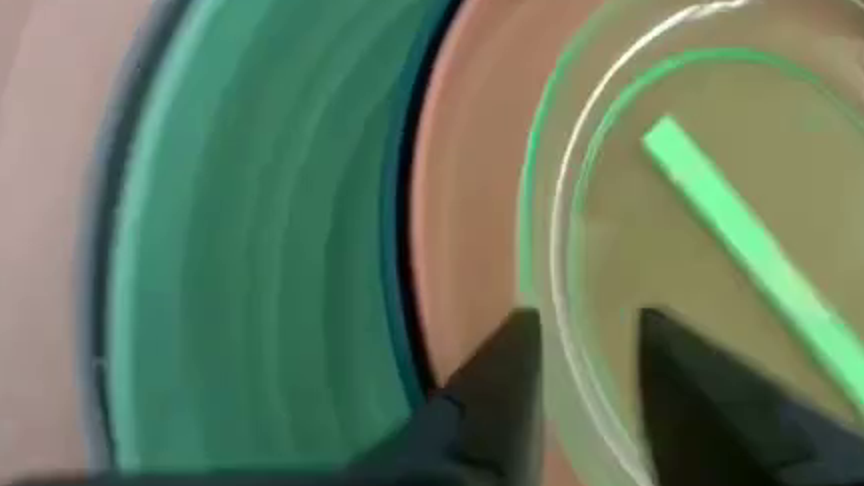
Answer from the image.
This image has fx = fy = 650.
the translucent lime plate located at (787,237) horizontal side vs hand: right
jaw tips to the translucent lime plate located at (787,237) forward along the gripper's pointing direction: 71 mm
